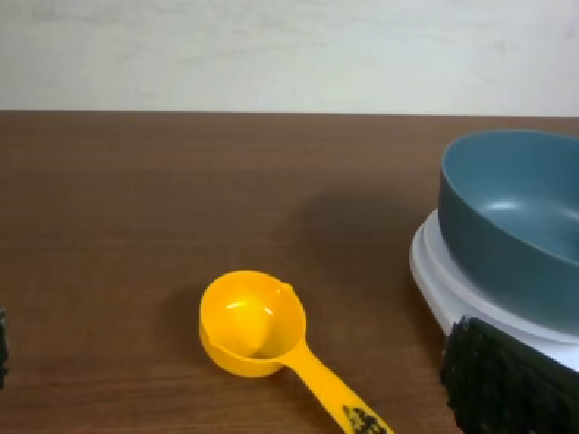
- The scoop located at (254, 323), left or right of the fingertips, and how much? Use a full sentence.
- Taken left-right from the claw, the scoop located at (254, 323) is located 1.4 cm to the right.
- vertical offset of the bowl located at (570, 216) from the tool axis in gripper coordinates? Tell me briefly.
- The gripper should go 11.5 cm down.
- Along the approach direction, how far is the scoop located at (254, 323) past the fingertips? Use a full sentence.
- Measured along the approach axis, the fingertips are short of the scoop located at (254, 323) by 16.3 cm.
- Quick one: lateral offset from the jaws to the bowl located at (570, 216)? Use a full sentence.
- The off-center distance of the bowl located at (570, 216) from the gripper centerline is 25.4 cm to the right.
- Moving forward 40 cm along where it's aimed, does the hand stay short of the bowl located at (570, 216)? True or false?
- false
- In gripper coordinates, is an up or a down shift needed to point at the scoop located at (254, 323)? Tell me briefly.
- Shift down.
